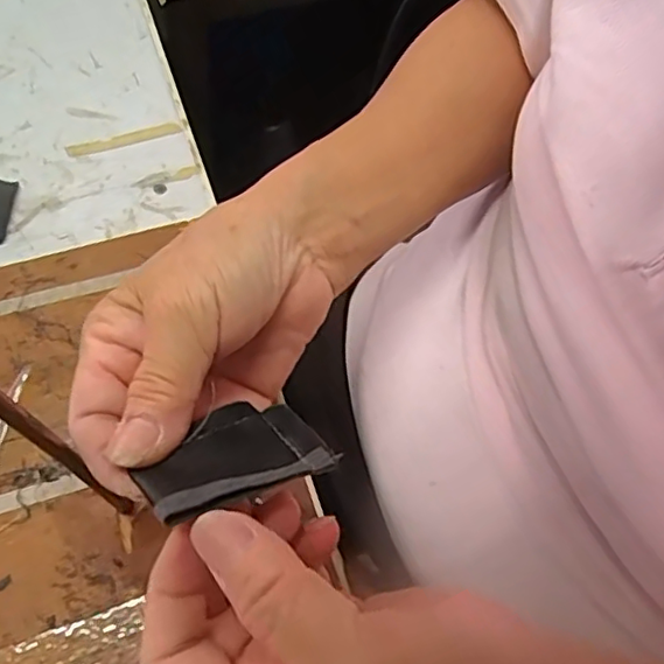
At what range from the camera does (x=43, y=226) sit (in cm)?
40.3

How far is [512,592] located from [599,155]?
0.179 meters

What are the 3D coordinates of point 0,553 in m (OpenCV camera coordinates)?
(-0.159, 0.106, 0.314)

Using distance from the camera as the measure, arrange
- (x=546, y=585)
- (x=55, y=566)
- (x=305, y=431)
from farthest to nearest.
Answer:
1. (x=55, y=566)
2. (x=546, y=585)
3. (x=305, y=431)

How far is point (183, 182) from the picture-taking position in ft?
1.404

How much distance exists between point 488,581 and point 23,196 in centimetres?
33.9

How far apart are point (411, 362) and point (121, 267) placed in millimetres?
172

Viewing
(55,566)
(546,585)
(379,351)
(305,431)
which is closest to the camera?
(305,431)

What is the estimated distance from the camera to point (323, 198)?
0.833ft

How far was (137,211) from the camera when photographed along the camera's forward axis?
41.4 cm

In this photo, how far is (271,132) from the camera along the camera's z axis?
2.794 ft

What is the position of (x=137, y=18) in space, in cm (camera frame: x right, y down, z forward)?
(-14.3, -22.9, 48.2)

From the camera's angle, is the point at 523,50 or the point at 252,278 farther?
the point at 523,50

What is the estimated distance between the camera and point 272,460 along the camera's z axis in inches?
7.98

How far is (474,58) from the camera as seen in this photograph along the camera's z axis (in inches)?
12.48

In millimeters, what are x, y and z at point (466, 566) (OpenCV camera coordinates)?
(59, 105, 317)

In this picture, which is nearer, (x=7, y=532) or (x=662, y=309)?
(x=662, y=309)

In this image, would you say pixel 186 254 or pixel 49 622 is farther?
pixel 49 622

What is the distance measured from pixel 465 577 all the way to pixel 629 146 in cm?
19.6

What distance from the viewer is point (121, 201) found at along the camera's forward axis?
416 mm

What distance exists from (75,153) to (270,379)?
260 millimetres

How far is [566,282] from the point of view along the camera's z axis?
252 mm

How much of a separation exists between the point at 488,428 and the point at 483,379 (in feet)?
0.074
